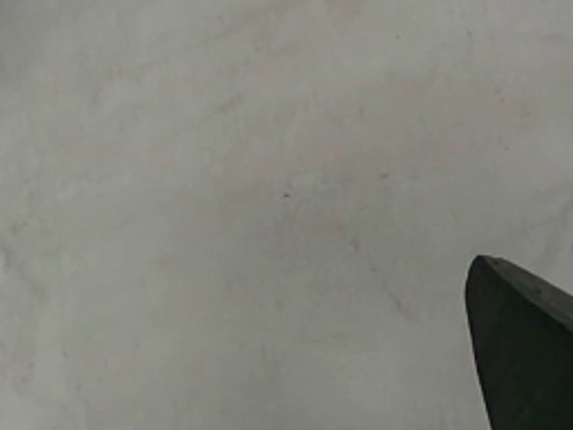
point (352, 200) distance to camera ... 256 mm.
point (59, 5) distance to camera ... 313 mm.
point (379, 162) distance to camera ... 258 mm.
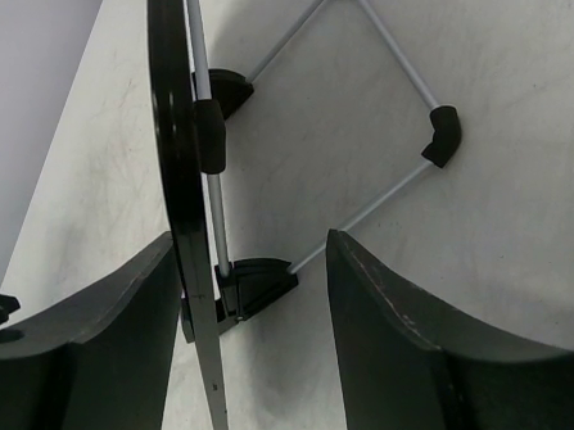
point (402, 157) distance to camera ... 229 mm.
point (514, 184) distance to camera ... 188 mm.
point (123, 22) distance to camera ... 632 mm.
